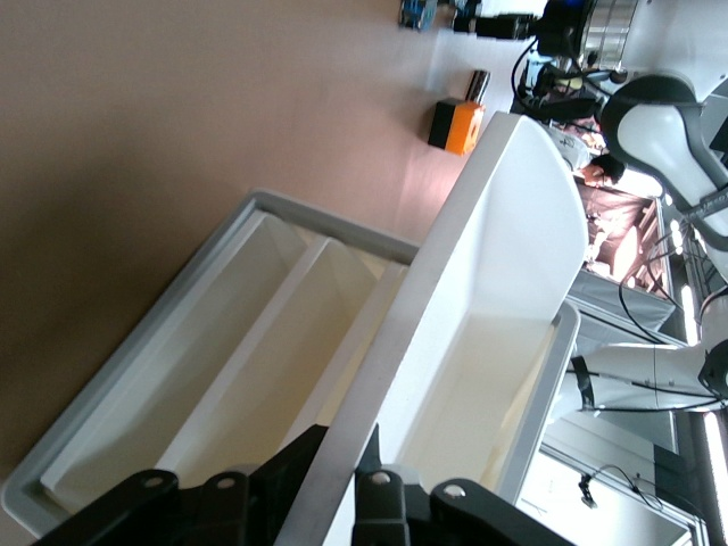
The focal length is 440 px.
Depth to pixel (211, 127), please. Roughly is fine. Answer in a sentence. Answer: Pixel (211, 127) sits about 33 centimetres away.
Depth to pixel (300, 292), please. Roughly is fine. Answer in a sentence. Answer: Pixel (300, 292) sits about 35 centimetres away.
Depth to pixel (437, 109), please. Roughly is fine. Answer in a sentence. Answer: Pixel (437, 109) sits about 74 centimetres away.
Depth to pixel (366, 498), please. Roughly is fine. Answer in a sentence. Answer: Pixel (366, 498) sits about 11 centimetres away.
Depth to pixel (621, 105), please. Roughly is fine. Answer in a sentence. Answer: Pixel (621, 105) sits about 50 centimetres away.
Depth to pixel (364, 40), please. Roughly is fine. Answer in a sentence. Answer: Pixel (364, 40) sits about 47 centimetres away.
